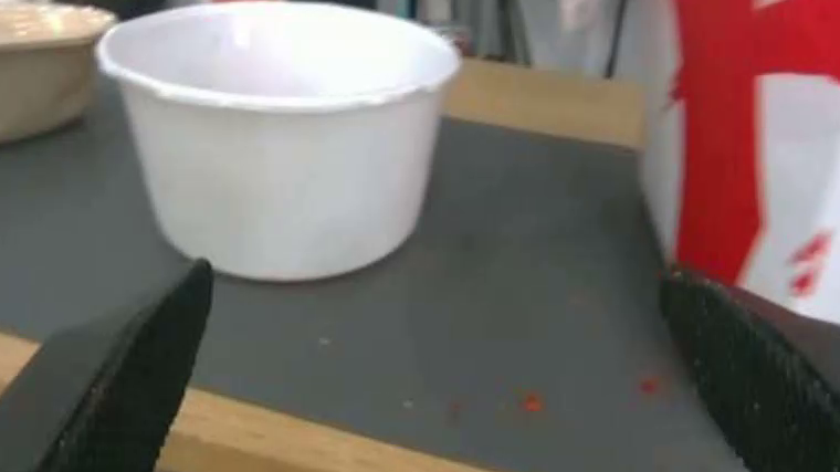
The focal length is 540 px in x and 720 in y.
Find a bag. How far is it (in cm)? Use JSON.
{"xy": [776, 46], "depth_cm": 22.0}
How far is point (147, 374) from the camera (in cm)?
9.2
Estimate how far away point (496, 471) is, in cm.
23.7
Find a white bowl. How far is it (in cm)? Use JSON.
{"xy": [285, 135], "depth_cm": 28.0}
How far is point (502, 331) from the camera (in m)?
0.312
